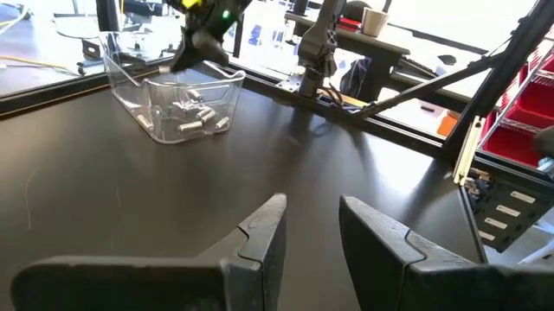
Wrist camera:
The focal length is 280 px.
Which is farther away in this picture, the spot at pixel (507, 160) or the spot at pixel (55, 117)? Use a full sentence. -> In terms of distance to the camera, between the spot at pixel (507, 160) and the spot at pixel (55, 117) the larger belongs to the spot at pixel (507, 160).
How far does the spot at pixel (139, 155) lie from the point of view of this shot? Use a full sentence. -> The picture puts the spot at pixel (139, 155) at a depth of 42.1 cm.
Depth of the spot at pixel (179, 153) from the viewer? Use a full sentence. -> Seen from the camera, the spot at pixel (179, 153) lies at a depth of 44.6 cm.
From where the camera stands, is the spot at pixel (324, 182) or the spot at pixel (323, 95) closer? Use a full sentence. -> Looking at the spot at pixel (324, 182) and the spot at pixel (323, 95), the camera sits closer to the spot at pixel (324, 182).
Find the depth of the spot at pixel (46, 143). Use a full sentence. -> The camera's distance to the spot at pixel (46, 143) comes out to 39.5 cm.
